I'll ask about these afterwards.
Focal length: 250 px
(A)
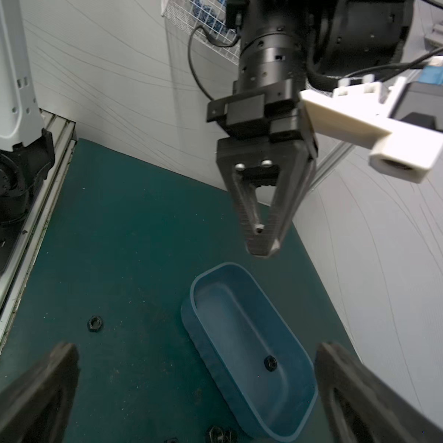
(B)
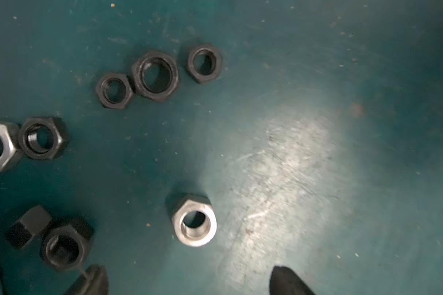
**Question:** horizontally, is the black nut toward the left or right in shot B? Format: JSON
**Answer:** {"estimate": "left"}

